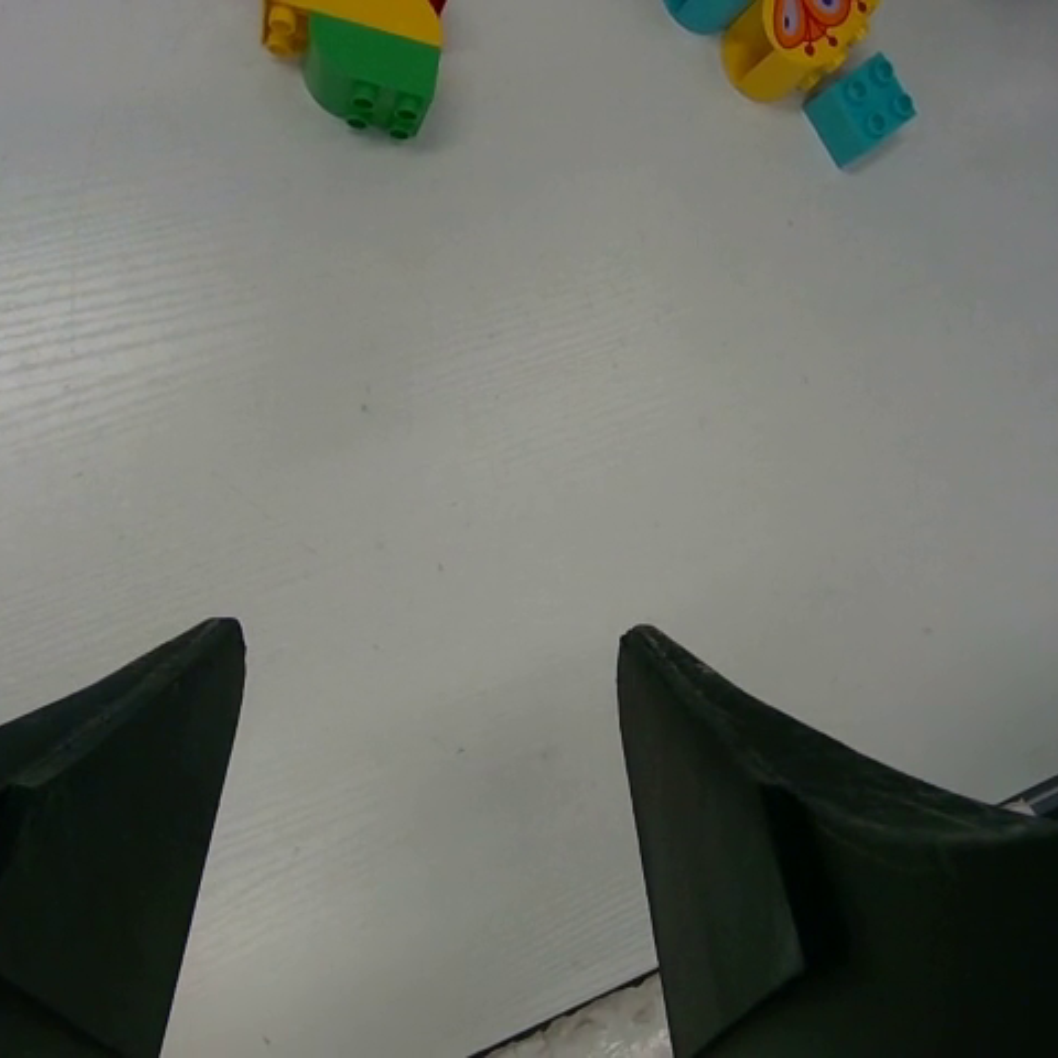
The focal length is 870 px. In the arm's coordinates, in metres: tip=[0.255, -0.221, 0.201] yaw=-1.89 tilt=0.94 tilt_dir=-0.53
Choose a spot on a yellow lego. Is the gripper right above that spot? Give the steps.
Yellow lego: at (785, 45)
Where the gripper would land: (309, 599)
Gap right in the image: about 0.179 m
Gap up in the image: about 0.218 m
Image right, in the arm's axes = (cos(yaw), sin(yaw)) = (cos(-1.89), sin(-1.89)) = (-0.314, -0.949)
Image up, in the arm's axes = (-sin(yaw), cos(yaw)) = (0.949, -0.314)
Move = gap right * image right + gap up * image up = 0.179 * (-0.314, -0.949) + 0.218 * (0.949, -0.314) = (0.151, -0.238) m
Target = tip + move = (0.255, -0.221) + (0.151, -0.238) = (0.406, -0.459) m
Distance to move = sqrt(0.151^2 + (-0.238)^2) = 0.282 m
Lined up (within 0.02 m)? 0.282 >= 0.02, so no
